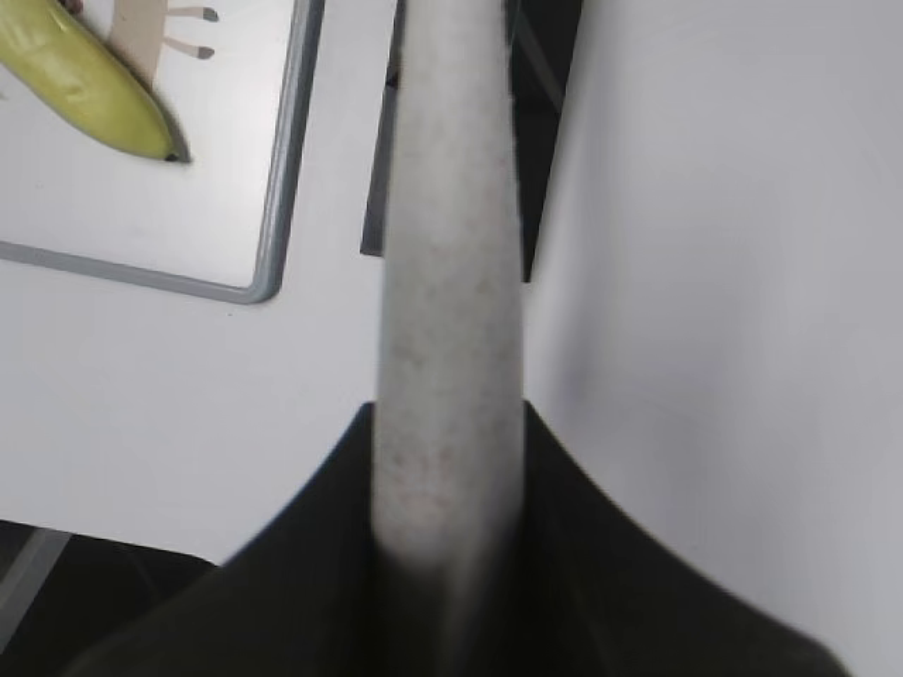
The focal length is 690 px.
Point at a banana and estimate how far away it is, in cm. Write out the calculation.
Location: (48, 50)
Endpoints: (56, 112), (112, 56)
Apparent size = √((112 - 56)² + (112 - 56)²) = 79 px
Real size ≈ 3.1 cm
Depth = focal length × real size / apparent size = 690 × 3.1 / 79 = 27.1 cm
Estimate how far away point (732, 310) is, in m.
0.32
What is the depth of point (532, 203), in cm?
30.9
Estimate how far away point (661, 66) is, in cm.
30.2
